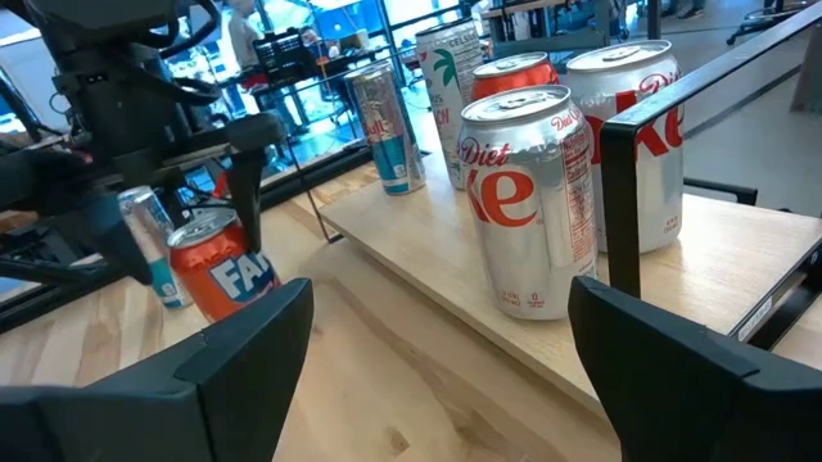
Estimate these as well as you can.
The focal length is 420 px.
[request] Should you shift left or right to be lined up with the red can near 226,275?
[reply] left
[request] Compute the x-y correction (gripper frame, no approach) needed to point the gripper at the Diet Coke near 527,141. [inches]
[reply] right: 1.7 inches, up: 1.0 inches
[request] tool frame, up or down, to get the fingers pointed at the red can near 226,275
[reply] down
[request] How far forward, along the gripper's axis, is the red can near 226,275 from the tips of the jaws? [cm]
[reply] 17.3 centimeters
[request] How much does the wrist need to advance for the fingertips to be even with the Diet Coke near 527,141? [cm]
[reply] 9.8 centimeters
